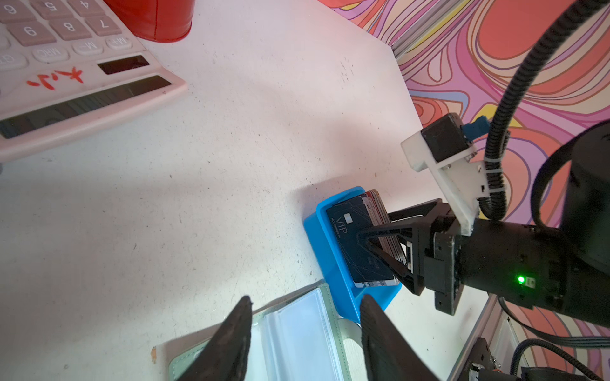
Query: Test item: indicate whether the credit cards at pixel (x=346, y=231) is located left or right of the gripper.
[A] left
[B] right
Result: B
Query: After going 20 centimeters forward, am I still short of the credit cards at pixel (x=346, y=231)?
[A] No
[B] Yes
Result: A
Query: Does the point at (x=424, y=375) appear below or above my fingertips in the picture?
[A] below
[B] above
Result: A
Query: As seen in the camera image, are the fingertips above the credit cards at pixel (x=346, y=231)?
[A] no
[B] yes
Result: A
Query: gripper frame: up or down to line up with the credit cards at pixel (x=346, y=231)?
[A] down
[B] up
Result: A
